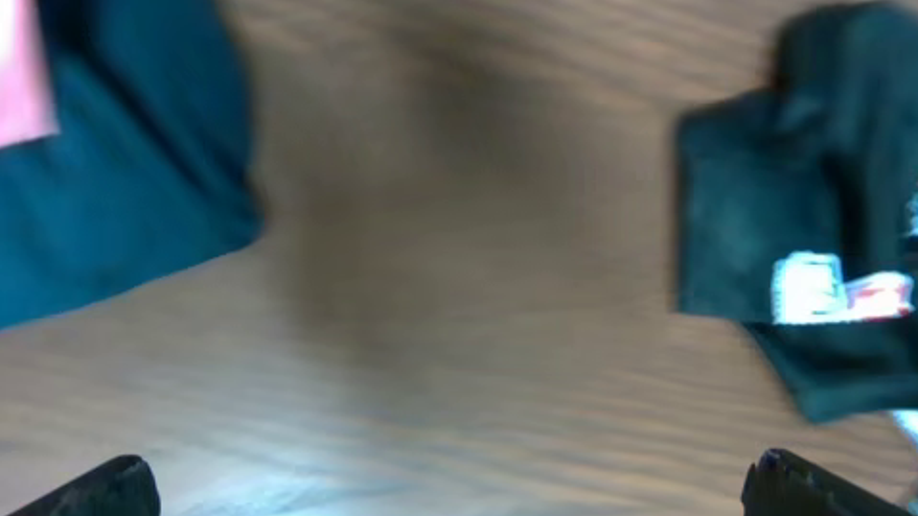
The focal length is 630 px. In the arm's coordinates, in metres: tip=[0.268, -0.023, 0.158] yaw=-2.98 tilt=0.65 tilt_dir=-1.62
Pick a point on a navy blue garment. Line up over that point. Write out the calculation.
Navy blue garment: pixel (96, 208)
Where the gripper would land: (383, 417)
Offset right in the image ≈ -0.102 m
Offset up in the image ≈ 0.071 m
Image right, in the arm's axes = (cos(yaw), sin(yaw)) = (cos(-2.98), sin(-2.98)) = (-0.987, -0.161)
Image up, in the arm's axes = (-sin(yaw), cos(yaw)) = (0.161, -0.987)
Move = offset right · image right + offset up · image up = -0.102 · (-0.987, -0.161) + 0.071 · (0.161, -0.987) = (0.112, -0.054) m
New position = tip + move = (0.268, -0.023) + (0.112, -0.054) = (0.380, -0.077) m
Length of the move = √(0.112² + (-0.054)²) = 0.124 m
Lined up already (within 0.02 m)? 0.124 ≥ 0.02, so no
